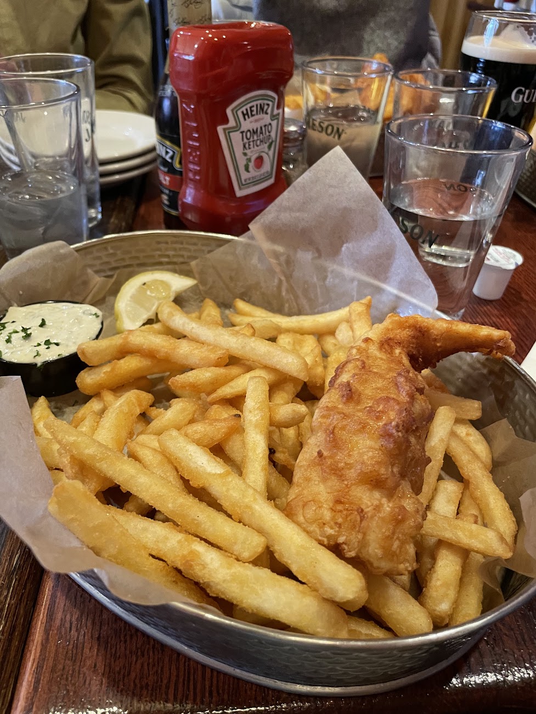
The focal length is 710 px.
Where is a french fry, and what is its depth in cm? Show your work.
Location: (238, 579)
Edges: (109, 511), (347, 631)
Span in pixels = sqrt((347 - 109)^2 + (631 - 511)^2) = 267 px
True span ≈ 10.3 cm
Depth = focal length * true span / span in pixels = 710 * 10.3 / 267 = 27.4 cm
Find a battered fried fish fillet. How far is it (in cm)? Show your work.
Location: (379, 441)
Edges: (338, 544), (426, 319)
Span in pixels = sqrt((426 - 338)^2 + (544 - 319)^2) = 242 px
True span ≈ 10.4 cm
Depth = focal length * true span / span in pixels = 710 * 10.4 / 242 = 30.5 cm
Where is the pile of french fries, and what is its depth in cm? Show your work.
Location: (243, 469)
Edges: (43, 397), (507, 555)
Span in pixels = sqrt((507 - 43)^2 + (555 - 397)^2) = 490 px
True span ≈ 22.2 cm
Depth = focal length * true span / span in pixels = 710 * 22.2 / 490 = 32.2 cm
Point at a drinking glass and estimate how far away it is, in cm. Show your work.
Location: (451, 193)
Edges: (446, 313), (455, 116)
Span in pixels = sqrt((455 - 446)^2 + (313 - 116)^2) = 197 px
True span ≈ 12.8 cm
Depth = focal length * true span / span in pixels = 710 * 12.8 / 197 = 46.1 cm
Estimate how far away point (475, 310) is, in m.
0.51
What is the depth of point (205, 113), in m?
0.48
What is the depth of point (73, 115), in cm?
51.1
